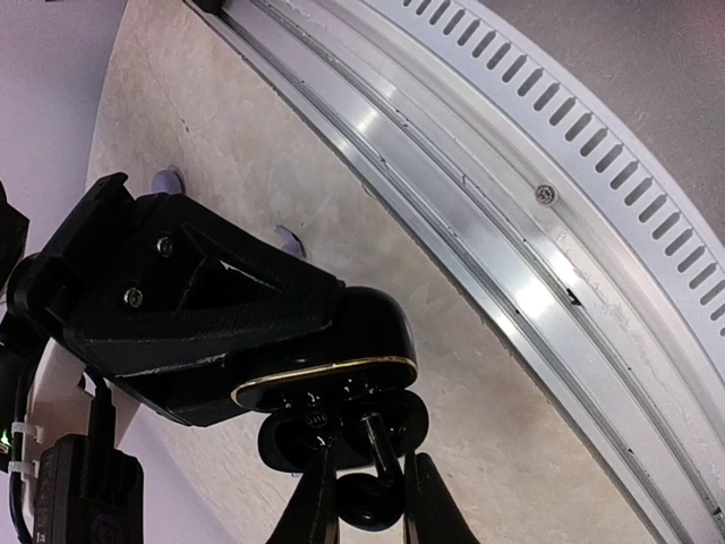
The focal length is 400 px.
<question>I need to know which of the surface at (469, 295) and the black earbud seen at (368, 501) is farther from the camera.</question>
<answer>the surface at (469, 295)</answer>
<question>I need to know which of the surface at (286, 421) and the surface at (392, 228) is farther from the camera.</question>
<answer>the surface at (392, 228)</answer>
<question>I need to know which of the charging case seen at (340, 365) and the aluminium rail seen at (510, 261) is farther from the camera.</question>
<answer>the aluminium rail</answer>
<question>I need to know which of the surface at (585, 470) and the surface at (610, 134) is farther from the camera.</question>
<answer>the surface at (585, 470)</answer>
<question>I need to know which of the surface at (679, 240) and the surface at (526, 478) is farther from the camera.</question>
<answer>the surface at (526, 478)</answer>
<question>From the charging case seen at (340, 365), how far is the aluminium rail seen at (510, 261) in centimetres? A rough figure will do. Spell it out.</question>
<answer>fourteen centimetres</answer>
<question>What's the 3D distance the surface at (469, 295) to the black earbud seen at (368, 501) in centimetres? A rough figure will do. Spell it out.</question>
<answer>sixteen centimetres</answer>
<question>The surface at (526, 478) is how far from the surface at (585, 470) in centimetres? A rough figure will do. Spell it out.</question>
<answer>four centimetres</answer>
